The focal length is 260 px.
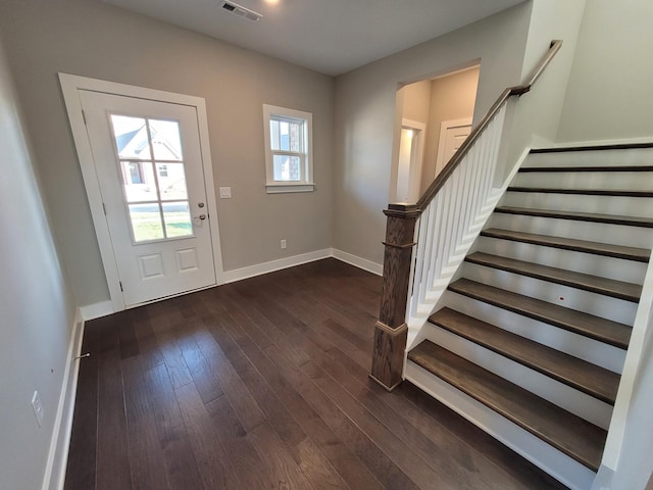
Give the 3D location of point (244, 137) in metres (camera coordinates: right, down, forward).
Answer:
(-0.95, -1.24, 2.98)

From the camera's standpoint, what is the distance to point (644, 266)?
1.42 metres

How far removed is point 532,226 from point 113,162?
138 inches

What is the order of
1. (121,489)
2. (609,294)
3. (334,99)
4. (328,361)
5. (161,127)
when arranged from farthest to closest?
1. (334,99)
2. (161,127)
3. (328,361)
4. (609,294)
5. (121,489)

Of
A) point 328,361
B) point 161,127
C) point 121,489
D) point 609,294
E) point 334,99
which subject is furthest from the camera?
point 334,99

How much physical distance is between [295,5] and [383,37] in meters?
0.93

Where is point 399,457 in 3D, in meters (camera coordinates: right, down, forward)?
(0.35, 1.03, 1.25)

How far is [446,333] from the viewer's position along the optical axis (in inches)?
66.5

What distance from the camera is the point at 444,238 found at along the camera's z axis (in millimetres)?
1746

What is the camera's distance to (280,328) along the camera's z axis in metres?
2.27

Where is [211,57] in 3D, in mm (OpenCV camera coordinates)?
(-1163, -1897, 2615)

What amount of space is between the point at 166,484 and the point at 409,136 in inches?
186

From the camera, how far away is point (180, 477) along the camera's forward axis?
1.16 m

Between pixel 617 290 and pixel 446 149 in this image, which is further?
pixel 446 149

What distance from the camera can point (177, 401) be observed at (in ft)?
5.08

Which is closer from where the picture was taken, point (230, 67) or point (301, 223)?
point (230, 67)

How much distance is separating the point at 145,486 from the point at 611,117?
445 cm

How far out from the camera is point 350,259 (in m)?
3.93

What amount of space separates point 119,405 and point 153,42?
9.44ft

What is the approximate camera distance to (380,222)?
3.43 meters

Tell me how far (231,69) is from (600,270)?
3551 mm

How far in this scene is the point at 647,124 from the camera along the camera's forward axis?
7.70 feet

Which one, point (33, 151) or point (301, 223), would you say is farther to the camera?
point (301, 223)
